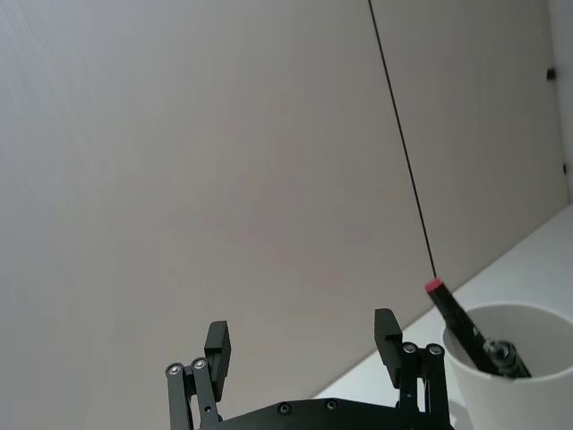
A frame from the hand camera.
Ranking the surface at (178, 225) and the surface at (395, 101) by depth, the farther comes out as the surface at (395, 101).
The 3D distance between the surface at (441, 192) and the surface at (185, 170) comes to 36.0 cm.
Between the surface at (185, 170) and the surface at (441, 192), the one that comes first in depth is the surface at (185, 170).
